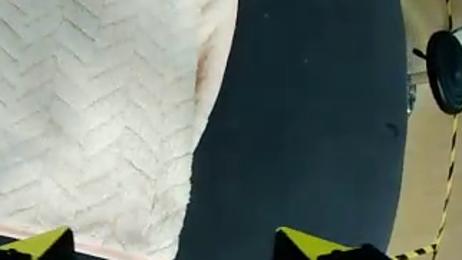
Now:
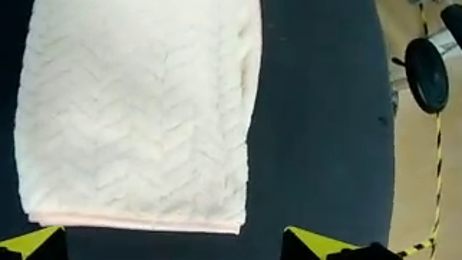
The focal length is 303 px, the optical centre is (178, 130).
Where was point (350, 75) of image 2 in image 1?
[356, 67]
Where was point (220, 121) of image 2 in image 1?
[160, 121]
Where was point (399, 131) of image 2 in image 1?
[413, 129]
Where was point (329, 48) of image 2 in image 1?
[330, 30]
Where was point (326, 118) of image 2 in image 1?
[317, 120]
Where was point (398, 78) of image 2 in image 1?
[417, 71]
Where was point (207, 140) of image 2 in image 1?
[138, 145]
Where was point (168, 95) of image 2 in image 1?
[94, 85]
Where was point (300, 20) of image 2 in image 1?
out of view
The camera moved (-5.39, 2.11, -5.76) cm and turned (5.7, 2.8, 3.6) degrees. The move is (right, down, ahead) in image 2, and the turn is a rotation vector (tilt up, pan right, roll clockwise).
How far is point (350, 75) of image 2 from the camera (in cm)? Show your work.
In image 1: (356, 67)
Lens distortion: too large to triangulate
Estimated depth ~ 30.8 cm
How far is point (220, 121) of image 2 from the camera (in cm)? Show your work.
In image 1: (160, 121)
Lens distortion: small
Without the rotation = (160, 121) rotated by (-5.7, -2.8, -3.6) degrees = (145, 153)
Shift in x = 145 - 220 = -75 px
Pixels from centre = 145 - 178 = -33 px
Depth = (focal length * move right - pixels from centre * move ahead) / shift = (303 * (-5.39) - (-33) * (-5.76)) / (-75) = (-1633.17 - 190.08) / (-75) = -1823.25 / (-75) = 24.3 cm
